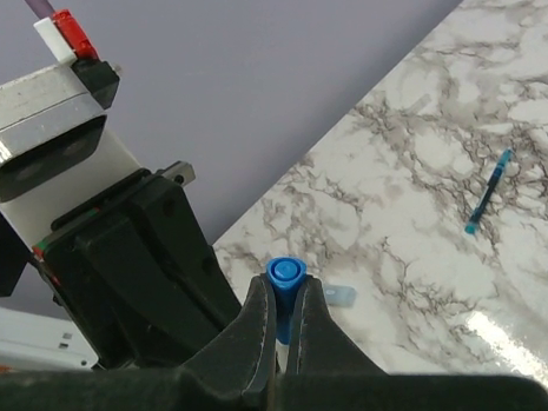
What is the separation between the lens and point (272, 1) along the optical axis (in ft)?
2.17

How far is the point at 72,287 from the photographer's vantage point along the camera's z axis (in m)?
0.19

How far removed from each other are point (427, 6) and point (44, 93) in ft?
2.43

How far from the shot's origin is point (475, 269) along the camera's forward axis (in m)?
0.47

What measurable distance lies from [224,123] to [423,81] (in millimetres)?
307

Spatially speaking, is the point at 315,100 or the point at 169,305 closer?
the point at 169,305

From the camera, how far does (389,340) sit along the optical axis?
0.48 meters

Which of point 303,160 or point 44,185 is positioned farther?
point 303,160

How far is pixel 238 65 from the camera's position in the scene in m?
0.69

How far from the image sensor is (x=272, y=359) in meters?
0.08

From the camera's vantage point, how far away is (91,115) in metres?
0.17

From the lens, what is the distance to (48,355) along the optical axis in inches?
18.02

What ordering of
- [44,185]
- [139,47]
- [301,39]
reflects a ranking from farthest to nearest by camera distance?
1. [301,39]
2. [139,47]
3. [44,185]

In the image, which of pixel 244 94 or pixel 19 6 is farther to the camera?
pixel 244 94

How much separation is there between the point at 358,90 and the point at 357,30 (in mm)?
97

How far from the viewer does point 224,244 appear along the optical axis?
749mm

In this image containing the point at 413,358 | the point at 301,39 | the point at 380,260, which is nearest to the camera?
the point at 413,358

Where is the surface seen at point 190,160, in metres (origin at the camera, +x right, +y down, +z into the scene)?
(-0.127, -0.068, 0.726)

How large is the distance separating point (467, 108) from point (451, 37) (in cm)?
17.0

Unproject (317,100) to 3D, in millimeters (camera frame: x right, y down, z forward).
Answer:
(72, -171, 761)

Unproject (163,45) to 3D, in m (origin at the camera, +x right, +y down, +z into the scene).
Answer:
(-0.145, -0.211, 0.633)

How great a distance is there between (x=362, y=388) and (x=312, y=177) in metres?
0.69

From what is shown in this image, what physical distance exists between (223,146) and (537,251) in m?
0.47
